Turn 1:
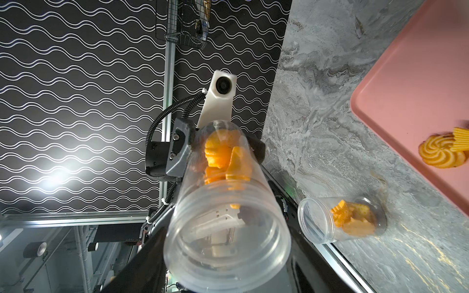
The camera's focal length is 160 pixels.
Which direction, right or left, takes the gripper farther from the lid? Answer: left
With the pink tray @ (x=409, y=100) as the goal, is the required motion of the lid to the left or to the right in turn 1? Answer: right
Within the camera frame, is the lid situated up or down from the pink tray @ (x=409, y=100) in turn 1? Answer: down
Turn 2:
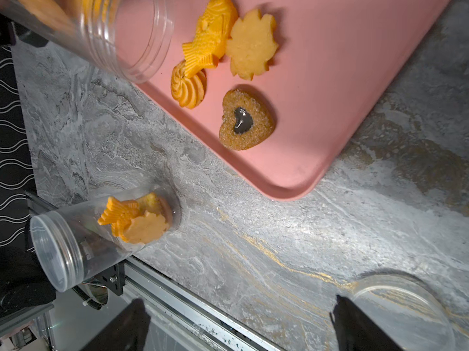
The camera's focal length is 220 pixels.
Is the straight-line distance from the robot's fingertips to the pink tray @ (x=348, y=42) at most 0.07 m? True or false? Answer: false
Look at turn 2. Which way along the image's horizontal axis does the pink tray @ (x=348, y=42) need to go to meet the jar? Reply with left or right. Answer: left
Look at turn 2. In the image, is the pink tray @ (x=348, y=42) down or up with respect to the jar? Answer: up
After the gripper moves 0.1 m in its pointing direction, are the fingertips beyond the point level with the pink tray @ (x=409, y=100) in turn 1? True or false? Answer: false
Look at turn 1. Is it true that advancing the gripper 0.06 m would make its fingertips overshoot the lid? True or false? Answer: false
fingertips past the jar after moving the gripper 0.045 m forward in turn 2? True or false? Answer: false
